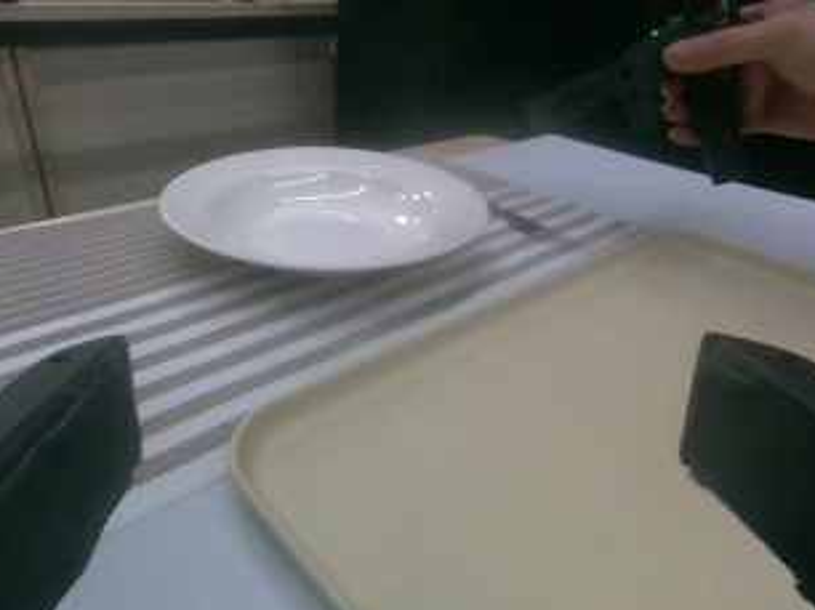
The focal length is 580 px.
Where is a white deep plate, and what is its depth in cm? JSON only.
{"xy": [323, 206], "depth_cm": 44.0}
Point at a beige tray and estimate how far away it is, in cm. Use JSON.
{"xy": [584, 440], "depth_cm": 24.3}
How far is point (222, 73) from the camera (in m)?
1.55
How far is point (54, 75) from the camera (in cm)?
130.1
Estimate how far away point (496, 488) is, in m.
0.22
